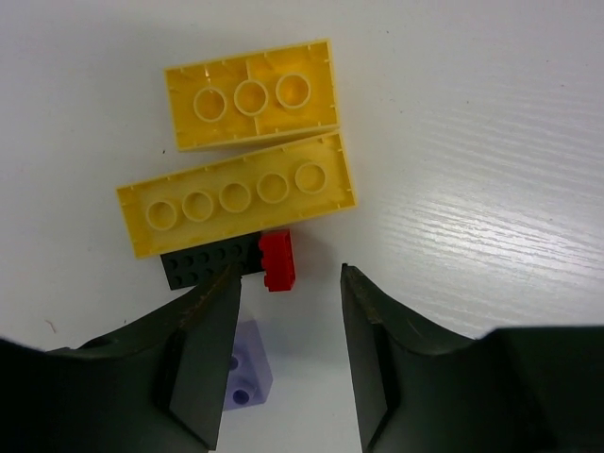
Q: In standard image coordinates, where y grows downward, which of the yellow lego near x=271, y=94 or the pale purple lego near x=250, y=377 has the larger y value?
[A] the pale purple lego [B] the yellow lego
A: A
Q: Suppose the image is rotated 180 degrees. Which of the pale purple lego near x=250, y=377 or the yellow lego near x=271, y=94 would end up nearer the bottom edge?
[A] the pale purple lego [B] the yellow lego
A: B
